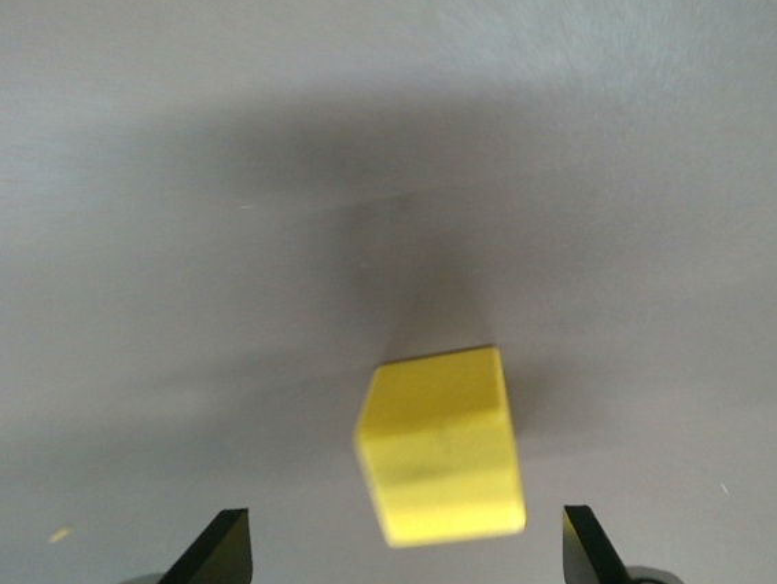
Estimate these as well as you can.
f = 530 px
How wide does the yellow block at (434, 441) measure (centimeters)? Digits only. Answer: 4.9
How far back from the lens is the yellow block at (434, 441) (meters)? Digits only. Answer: 0.167
